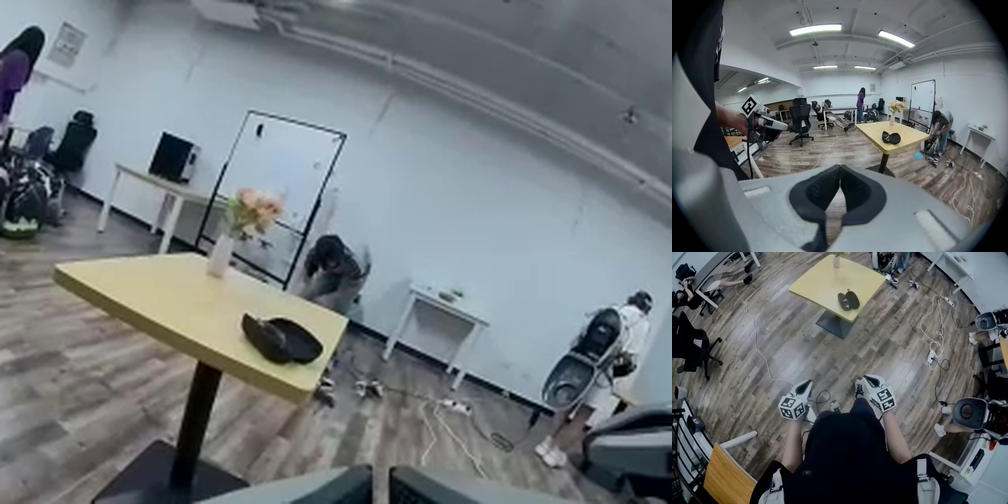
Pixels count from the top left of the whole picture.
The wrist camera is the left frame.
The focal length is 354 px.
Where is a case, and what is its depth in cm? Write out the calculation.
Pixel: (276, 340)
Endpoints: (246, 337), (322, 346)
Apparent size = sqrt((322 - 246)^2 + (346 - 337)^2) = 77 px
Real size: about 16.0 cm
Distance from the camera = focal length * real size / apparent size = 354 * 16.0 / 77 = 73.6 cm
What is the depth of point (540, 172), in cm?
373.5
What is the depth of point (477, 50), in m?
3.492
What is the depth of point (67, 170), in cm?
415.5
